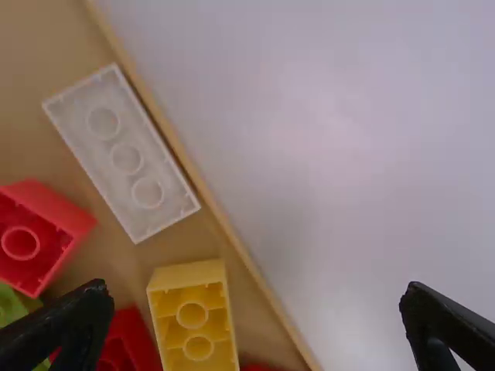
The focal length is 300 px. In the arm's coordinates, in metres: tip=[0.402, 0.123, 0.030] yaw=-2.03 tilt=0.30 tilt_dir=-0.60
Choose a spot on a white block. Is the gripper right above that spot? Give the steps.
White block: pixel (98, 116)
Going straight down, the gripper lands at: (250, 242)
Error right in the image ≈ -0.059 m
Error up in the image ≈ 0.059 m
Image right, in the arm's axes = (cos(yaw), sin(yaw)) = (cos(-2.03), sin(-2.03)) = (-0.443, -0.896)
Image up, in the arm's axes = (-sin(yaw), cos(yaw)) = (0.896, -0.443)
Move = error right × image right + error up × image up = -0.059 × (-0.443, -0.896) + 0.059 × (0.896, -0.443) = (0.079, 0.027) m
Target = tip + move = (0.402, 0.123) + (0.079, 0.027) = (0.481, 0.150) m
Distance to move = √(0.079² + 0.027²) = 0.083 m
Lined up (within 0.02 m)? 0.083 ≥ 0.02, so no
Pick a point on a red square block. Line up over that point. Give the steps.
Red square block: pixel (42, 226)
Going straight down, the gripper lands at: (250, 242)
Error right in the image ≈ -0.081 m
Error up in the image ≈ 0.017 m
Image right, in the arm's axes = (cos(yaw), sin(yaw)) = (cos(-2.03), sin(-2.03)) = (-0.443, -0.896)
Image up, in the arm's axes = (-sin(yaw), cos(yaw)) = (0.896, -0.443)
Move = error right × image right + error up × image up = -0.081 × (-0.443, -0.896) + 0.017 × (0.896, -0.443) = (0.051, 0.065) m
Target = tip + move = (0.402, 0.123) + (0.051, 0.065) = (0.453, 0.188) m
Distance to move = √(0.051² + 0.065²) = 0.083 m
Lined up before moving (within 0.02 m)? 0.083 ≥ 0.02, so no
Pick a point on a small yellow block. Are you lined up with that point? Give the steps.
Small yellow block: pixel (188, 294)
Going straight down, the gripper lands at: (250, 242)
Error right in the image ≈ -0.027 m
Error up in the image ≈ -0.015 m
Image right, in the arm's axes = (cos(yaw), sin(yaw)) = (cos(-2.03), sin(-2.03)) = (-0.443, -0.896)
Image up, in the arm's axes = (-sin(yaw), cos(yaw)) = (0.896, -0.443)
Move = error right × image right + error up × image up = -0.027 × (-0.443, -0.896) + (-0.015) × (0.896, -0.443) = (-0.001, 0.031) m
Target = tip + move = (0.402, 0.123) + (-0.001, 0.031) = (0.401, 0.154) m
Distance to move = √((-0.001)² + 0.031²) = 0.031 m
Lined up (within 0.02 m)? 0.031 ≥ 0.02, so no
